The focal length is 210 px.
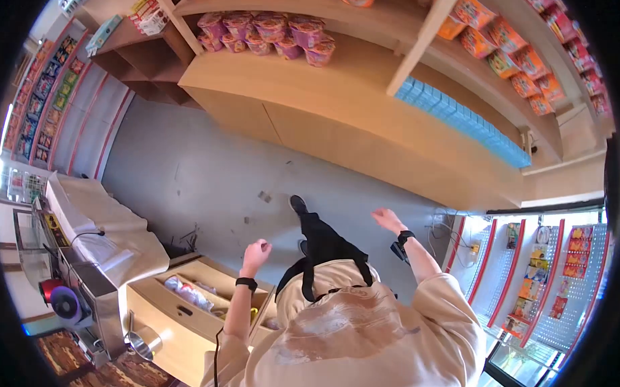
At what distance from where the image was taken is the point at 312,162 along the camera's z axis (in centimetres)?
133.8

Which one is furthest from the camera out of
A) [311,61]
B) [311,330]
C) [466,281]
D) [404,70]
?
[466,281]

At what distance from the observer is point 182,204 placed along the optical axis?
1.470 m

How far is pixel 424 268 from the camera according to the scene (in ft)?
1.459

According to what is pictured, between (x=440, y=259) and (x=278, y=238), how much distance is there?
4.331 feet

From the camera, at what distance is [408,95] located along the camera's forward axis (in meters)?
0.692

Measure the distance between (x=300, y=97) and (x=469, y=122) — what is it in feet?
2.485

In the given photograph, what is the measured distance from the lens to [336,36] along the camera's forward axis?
27.24 inches

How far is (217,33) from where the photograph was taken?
2.188 feet

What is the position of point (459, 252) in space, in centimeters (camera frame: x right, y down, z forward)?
(115.0, 47.0, 123.9)

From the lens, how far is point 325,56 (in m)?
0.683

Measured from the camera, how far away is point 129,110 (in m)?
1.564

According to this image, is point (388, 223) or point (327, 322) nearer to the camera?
point (327, 322)

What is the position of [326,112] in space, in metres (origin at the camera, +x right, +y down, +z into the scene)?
(0.072, -0.354, 0.862)

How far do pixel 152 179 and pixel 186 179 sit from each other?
456 millimetres

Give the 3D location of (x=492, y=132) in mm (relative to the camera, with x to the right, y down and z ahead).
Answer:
(798, -253, 606)

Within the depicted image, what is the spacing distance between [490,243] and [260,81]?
66.25 inches

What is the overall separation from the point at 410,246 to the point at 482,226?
137.0cm

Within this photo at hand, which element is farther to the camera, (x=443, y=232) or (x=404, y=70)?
(x=443, y=232)

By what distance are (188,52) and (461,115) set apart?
4.267ft

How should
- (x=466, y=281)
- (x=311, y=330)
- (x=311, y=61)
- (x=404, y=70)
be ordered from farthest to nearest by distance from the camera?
(x=466, y=281) > (x=311, y=61) > (x=404, y=70) > (x=311, y=330)

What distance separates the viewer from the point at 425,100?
0.670 m
